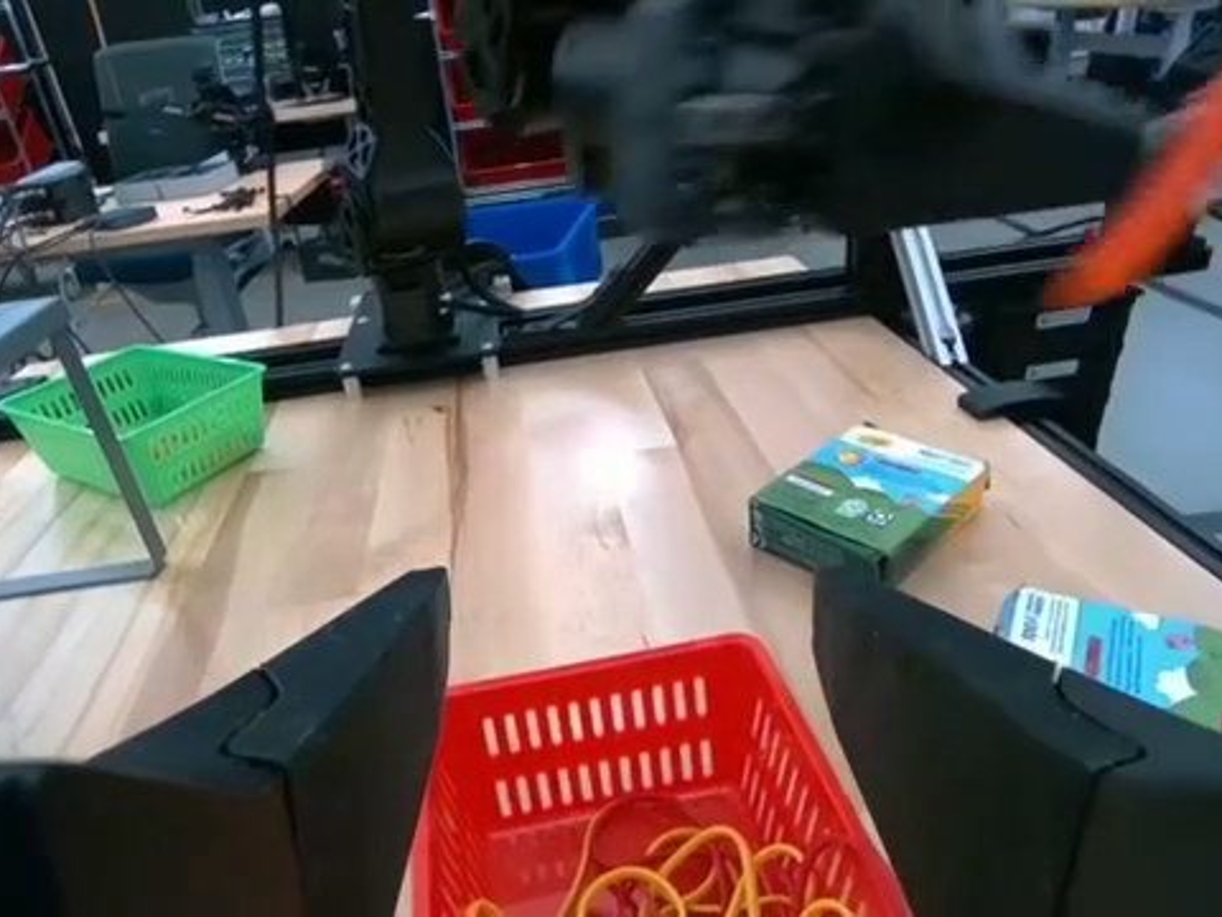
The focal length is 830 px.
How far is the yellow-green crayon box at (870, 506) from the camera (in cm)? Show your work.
Physical span ≈ 8.1 cm
Endpoints: (779, 478), (949, 531)
Span in the image = √((949 - 779)² + (531 - 478)²) = 178 px
Distance from the camera = focal length · physical span / span in the image = 830 · 8.1 / 178 = 37.8 cm
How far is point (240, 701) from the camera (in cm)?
7.0
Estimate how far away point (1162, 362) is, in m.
2.389
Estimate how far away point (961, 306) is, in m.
0.658
